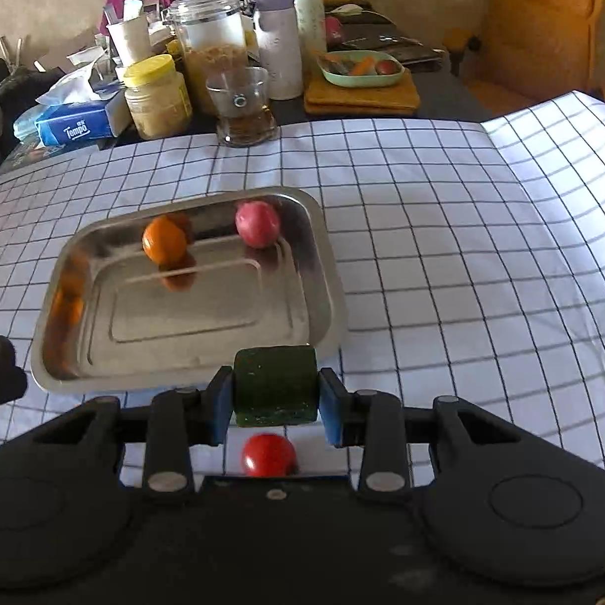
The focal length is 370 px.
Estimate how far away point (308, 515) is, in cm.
4.9
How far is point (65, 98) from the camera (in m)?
0.488
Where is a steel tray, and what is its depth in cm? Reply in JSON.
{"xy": [324, 267], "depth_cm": 28.1}
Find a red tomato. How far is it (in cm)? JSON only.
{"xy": [268, 454], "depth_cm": 20.5}
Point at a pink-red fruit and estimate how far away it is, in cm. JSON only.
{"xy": [257, 223], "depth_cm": 31.5}
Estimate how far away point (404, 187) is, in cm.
37.7
